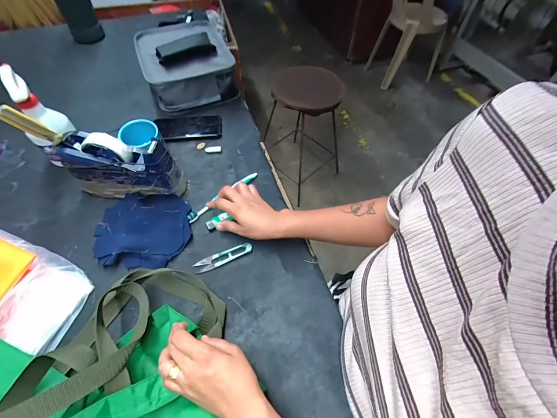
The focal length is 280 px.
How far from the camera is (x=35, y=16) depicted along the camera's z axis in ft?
4.533

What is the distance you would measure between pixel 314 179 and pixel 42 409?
1432 mm

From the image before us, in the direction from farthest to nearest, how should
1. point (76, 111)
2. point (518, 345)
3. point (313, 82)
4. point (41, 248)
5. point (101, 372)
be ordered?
point (313, 82) > point (76, 111) > point (41, 248) > point (101, 372) > point (518, 345)

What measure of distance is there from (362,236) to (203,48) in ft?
1.961

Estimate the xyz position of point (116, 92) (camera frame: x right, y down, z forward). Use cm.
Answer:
(-45.6, -32.9, 78.4)

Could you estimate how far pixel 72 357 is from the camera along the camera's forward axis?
340 millimetres

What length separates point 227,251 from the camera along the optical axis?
49.6 centimetres

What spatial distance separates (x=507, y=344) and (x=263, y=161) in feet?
1.727

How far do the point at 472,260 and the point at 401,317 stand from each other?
0.071 meters

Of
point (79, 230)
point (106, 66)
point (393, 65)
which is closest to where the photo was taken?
point (79, 230)

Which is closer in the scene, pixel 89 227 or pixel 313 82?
pixel 89 227

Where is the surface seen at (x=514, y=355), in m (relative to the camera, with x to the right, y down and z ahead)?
(0.135, 0.083, 0.159)

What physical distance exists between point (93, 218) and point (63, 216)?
6.2 centimetres

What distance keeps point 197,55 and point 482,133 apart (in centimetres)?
68.2

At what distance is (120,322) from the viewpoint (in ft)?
1.404

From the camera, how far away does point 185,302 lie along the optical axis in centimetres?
45.1

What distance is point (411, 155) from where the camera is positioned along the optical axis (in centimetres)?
178.3

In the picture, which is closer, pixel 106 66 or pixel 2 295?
pixel 2 295

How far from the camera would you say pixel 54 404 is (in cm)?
28.7

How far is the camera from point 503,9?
166.8 cm

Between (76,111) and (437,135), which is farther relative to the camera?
(437,135)

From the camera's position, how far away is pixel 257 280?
18.53 inches

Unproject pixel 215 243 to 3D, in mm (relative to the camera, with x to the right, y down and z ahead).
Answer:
(-116, 63, 513)
